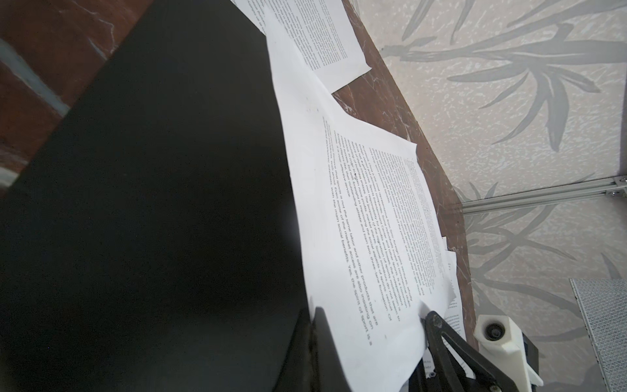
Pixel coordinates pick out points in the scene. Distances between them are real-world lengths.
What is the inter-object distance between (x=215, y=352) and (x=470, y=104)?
2.161 feet

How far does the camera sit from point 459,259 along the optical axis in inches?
23.31

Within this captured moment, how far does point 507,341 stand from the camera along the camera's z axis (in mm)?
209

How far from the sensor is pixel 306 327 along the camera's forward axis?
8.0cm

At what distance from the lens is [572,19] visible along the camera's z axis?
1.239 ft

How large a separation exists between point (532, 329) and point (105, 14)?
903mm

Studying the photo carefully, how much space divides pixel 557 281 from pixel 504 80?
1.652 feet

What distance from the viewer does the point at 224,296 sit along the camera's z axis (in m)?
0.141

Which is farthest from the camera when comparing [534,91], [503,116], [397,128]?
[503,116]

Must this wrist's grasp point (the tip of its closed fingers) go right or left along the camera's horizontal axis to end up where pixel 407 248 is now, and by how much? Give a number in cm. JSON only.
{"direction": "right", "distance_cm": 10.8}

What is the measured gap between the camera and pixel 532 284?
0.597 meters

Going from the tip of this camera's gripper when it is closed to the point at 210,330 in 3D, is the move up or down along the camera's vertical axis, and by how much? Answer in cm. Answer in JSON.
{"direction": "down", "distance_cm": 2.5}

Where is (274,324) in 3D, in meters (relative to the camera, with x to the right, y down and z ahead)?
(-0.028, 0.090, 0.163)

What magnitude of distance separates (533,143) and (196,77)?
2.532ft

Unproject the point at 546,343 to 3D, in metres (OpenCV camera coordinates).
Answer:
(0.566, 0.336, 0.531)

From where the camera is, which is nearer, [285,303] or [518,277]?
[285,303]

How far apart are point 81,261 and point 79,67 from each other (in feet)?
0.304

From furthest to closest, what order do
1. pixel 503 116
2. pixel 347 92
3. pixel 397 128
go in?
pixel 503 116 → pixel 397 128 → pixel 347 92

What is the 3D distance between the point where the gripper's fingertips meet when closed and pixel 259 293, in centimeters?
7.7

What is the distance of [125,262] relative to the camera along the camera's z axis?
4.36 inches

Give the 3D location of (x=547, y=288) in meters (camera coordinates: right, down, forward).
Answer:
(0.617, 0.229, 0.575)

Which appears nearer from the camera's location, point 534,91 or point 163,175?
point 163,175

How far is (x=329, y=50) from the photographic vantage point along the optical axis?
0.307 metres

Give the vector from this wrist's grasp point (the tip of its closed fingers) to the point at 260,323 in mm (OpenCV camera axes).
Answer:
(-36, 34, 61)

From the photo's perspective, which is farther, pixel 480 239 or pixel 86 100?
pixel 480 239

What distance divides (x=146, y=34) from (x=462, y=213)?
86.4cm

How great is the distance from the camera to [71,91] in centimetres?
11.0
